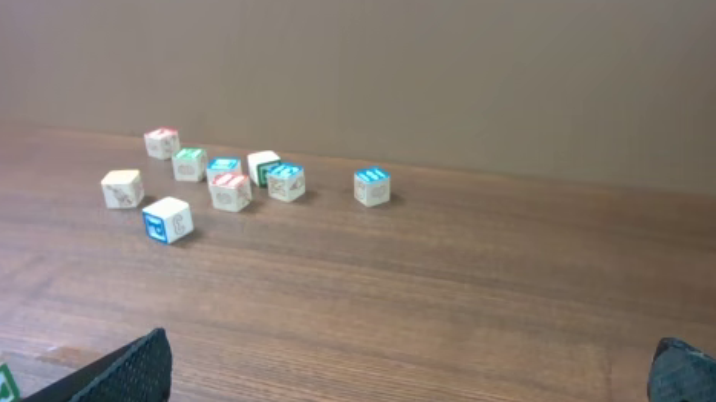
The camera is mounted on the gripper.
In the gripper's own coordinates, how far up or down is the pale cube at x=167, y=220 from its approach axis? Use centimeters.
It's 15.3 centimeters down.
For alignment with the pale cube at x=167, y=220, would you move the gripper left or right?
The answer is left.
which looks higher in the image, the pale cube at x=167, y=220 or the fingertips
In the image, the pale cube at x=167, y=220 appears higher than the fingertips.
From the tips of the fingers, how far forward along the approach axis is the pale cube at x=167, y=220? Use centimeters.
Close to 32.6 centimeters.
